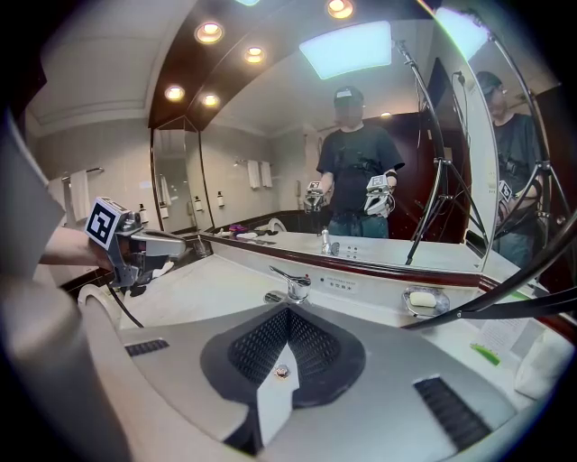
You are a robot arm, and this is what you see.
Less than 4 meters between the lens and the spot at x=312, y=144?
yes
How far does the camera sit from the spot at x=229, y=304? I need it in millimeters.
I'd say 401 millimeters.
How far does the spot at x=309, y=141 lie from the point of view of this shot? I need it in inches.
67.8 inches from the camera.
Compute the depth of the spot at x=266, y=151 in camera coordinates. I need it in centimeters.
Looks like 185.7 centimeters.
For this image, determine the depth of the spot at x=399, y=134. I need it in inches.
About 35.6 inches.
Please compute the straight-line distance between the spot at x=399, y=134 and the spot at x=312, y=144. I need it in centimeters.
About 118.3 centimeters apart.
